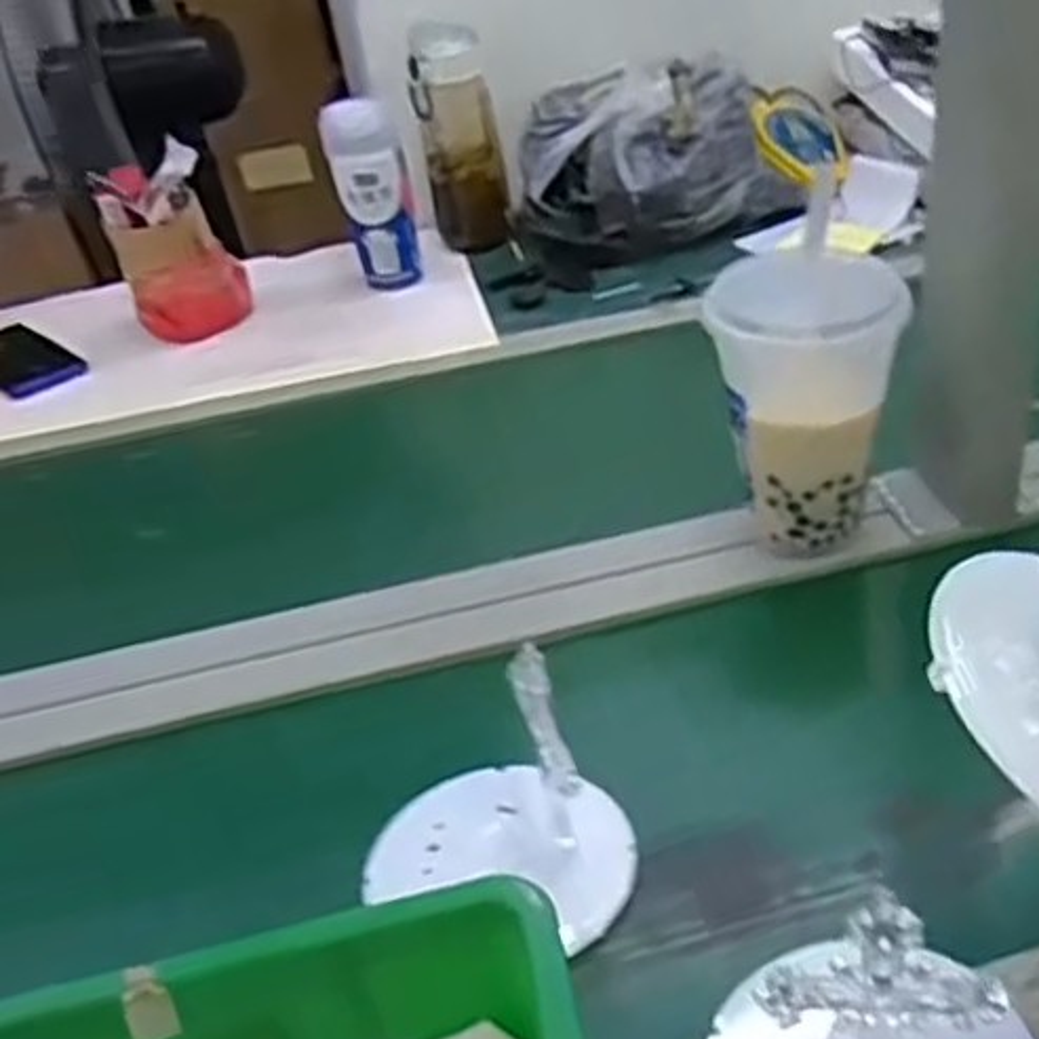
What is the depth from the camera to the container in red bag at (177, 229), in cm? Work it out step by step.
Opposite edges: (135, 166), (208, 339)
Physical size across the view ≈ 16.7 cm
Size in the image = √((208 − 135)² + (339 − 166)²) = 188 px
Focal length ≈ 1200 px
Distance = focal length × physical size / size in the image = 1200 × 16.7 / 188 = 106.6 cm
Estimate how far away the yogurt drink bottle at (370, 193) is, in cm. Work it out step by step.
Opposite edges: (346, 98), (405, 287)
Physical size across the view ≈ 18.5 cm
Size in the image = √((405 − 346)² + (287 − 98)²) = 198 px
Distance = focal length × physical size / size in the image = 1200 × 18.5 / 198 = 112.1 cm
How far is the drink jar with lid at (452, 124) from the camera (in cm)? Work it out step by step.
Opposite edges: (432, 22), (483, 250)
Physical size across the view ≈ 22.9 cm
Size in the image = √((483 − 432)² + (250 − 22)²) = 234 px
Distance = focal length × physical size / size in the image = 1200 × 22.9 / 234 = 117.4 cm
